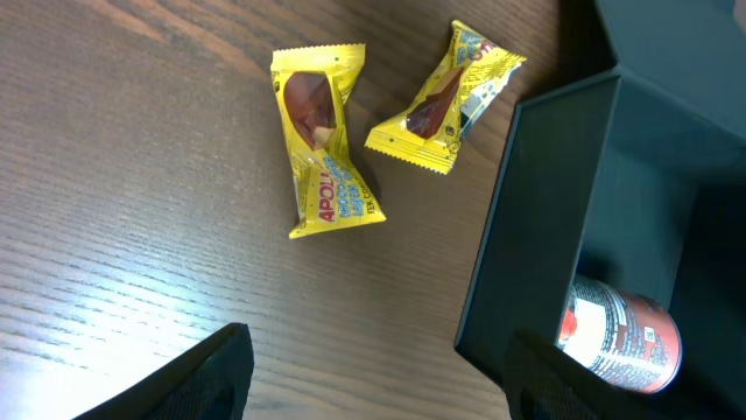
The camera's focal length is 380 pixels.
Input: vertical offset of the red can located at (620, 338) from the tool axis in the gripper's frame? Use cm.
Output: 8.9 cm down.
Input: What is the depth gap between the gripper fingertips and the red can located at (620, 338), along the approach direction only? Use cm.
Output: 9.1 cm.
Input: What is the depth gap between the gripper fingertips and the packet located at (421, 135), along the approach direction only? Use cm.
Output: 14.6 cm.
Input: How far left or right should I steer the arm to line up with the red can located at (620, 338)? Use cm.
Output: 14.2 cm to the right.
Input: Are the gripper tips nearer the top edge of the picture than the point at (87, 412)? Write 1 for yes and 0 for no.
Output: 1.
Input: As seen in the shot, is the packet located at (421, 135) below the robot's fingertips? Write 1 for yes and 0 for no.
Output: 0.
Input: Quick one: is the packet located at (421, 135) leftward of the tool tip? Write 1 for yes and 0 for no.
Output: 0
